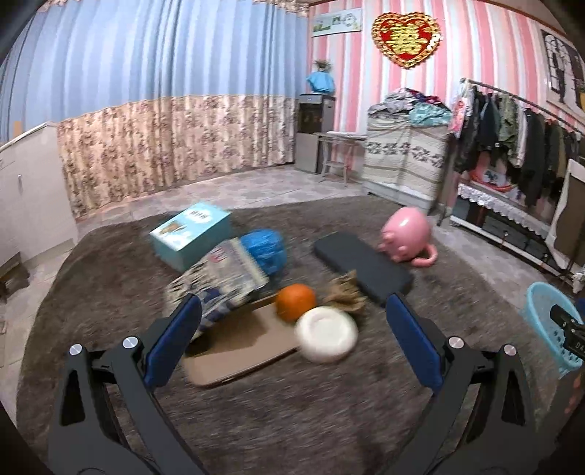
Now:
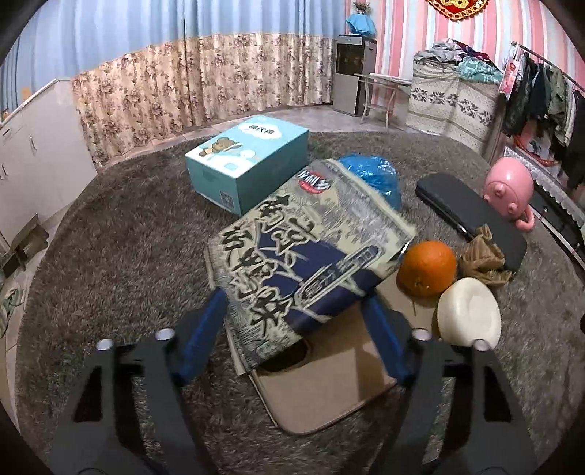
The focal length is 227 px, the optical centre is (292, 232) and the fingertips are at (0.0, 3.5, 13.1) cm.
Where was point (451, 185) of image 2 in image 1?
[343, 241]
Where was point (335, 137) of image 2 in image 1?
[258, 212]
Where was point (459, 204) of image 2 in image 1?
[344, 255]
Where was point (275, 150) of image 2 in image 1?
[204, 231]
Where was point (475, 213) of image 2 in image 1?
[359, 260]
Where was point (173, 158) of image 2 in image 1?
[144, 228]
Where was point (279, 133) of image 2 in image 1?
[210, 218]
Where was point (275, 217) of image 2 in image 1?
[197, 274]
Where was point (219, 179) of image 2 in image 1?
[170, 250]
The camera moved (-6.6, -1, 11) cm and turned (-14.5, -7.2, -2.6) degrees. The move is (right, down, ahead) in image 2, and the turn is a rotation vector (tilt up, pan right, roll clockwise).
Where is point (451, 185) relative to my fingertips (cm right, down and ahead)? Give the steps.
In image 1: (343, 241)
Lens distortion: too large to triangulate
Depth: about 22.0 cm
Right of the camera: about 19.4 cm
Down from the camera: about -5.8 cm
Offset = (right, down, depth) - fingertips = (19.4, -5.8, 22.0) - (0.0, 3.5, 13.1) = (19.4, -9.3, 8.9) cm
Would the fingertips close on that exact spot? no
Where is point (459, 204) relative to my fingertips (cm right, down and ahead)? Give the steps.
In image 1: (344, 255)
Lens distortion: too large to triangulate
Depth: about 19.6 cm
Right of the camera: about 18.3 cm
Down from the camera: about -3.2 cm
Offset = (right, down, depth) - fingertips = (18.3, -3.2, 19.6) - (0.0, 3.5, 13.1) = (18.3, -6.7, 6.5) cm
Would the fingertips close on that exact spot? no
